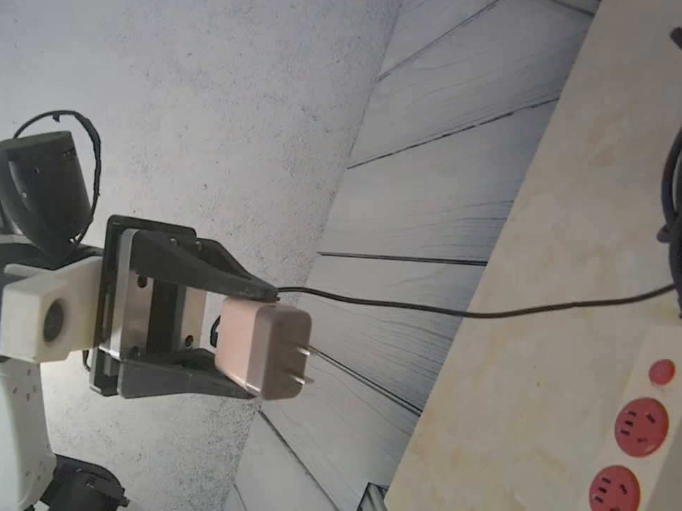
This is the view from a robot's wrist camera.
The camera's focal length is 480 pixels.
Between the pink plug at pixel (261, 351) and pixel (347, 160), the distance is 57.4 cm.
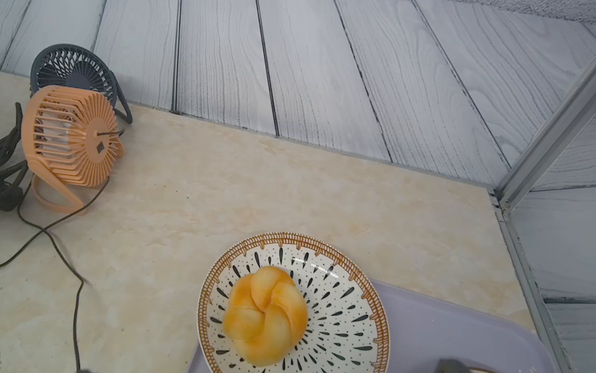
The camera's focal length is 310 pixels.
Between the patterned plate at pixel (353, 333) and pixel (437, 171), the distance is 37.7 cm.
